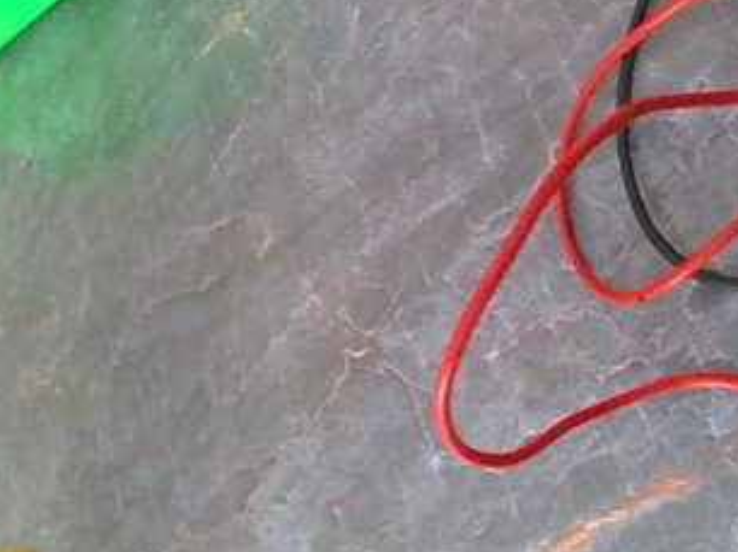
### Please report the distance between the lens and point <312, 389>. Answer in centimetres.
33.8 centimetres

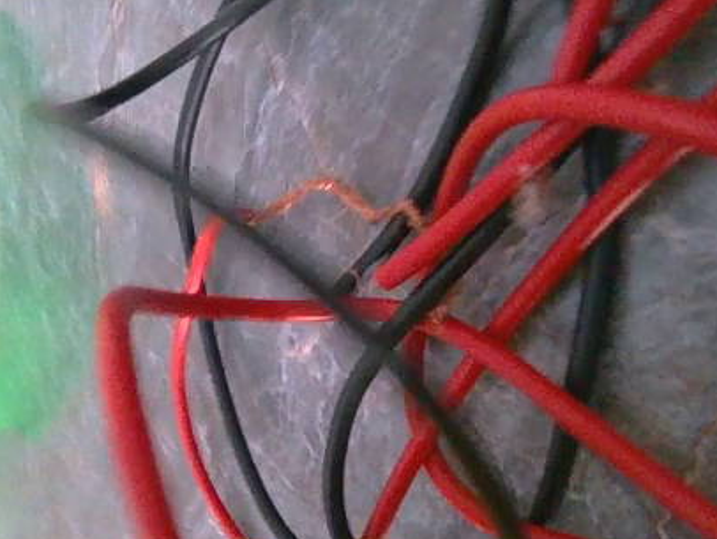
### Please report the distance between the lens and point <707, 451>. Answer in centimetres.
7.4 centimetres

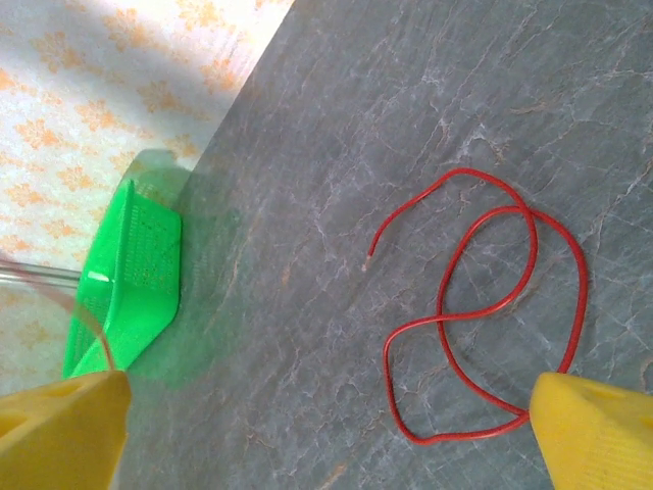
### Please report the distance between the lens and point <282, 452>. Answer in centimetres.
32.2 centimetres

